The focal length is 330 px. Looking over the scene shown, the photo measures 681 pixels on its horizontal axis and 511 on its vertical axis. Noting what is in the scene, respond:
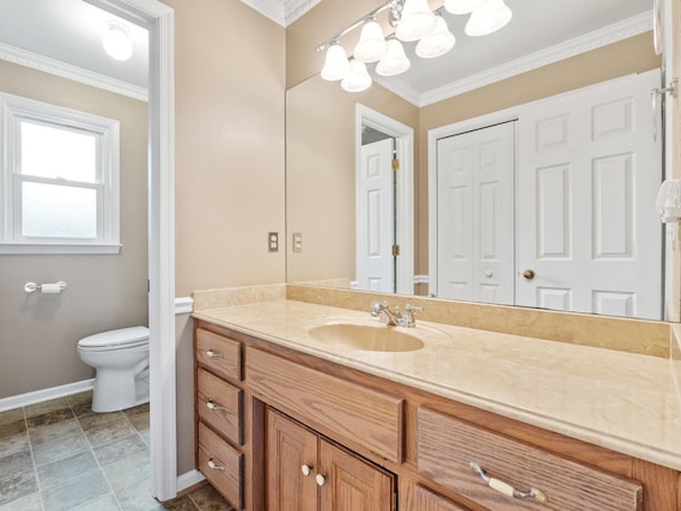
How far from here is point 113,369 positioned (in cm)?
217

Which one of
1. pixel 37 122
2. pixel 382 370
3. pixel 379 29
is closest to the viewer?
pixel 382 370

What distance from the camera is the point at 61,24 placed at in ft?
6.41

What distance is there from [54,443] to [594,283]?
8.62 feet

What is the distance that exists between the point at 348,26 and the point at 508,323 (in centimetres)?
148

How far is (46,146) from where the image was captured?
2.35 metres

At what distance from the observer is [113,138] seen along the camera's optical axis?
8.56 feet

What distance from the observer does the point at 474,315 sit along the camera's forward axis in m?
1.21

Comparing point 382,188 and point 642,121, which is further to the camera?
point 382,188

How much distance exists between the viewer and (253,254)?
176cm

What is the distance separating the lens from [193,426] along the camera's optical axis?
1.49m

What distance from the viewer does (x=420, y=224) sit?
1.39m

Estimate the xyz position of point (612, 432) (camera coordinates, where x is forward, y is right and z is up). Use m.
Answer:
(0.50, 0.40, -0.26)

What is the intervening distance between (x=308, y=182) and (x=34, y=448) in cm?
206

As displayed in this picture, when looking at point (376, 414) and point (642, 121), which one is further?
point (642, 121)

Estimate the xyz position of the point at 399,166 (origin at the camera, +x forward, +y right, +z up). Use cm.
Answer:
(149, 26, 39)

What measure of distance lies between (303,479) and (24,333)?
241cm

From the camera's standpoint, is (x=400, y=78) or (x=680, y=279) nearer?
(x=680, y=279)

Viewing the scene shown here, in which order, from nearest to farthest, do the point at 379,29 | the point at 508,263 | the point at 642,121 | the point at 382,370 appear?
1. the point at 382,370
2. the point at 642,121
3. the point at 508,263
4. the point at 379,29

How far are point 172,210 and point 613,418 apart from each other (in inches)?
60.1

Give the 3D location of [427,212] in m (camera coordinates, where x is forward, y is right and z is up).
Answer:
(1.37, 0.35, 0.18)

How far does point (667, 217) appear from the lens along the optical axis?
29.8 inches

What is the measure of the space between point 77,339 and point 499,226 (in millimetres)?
2918
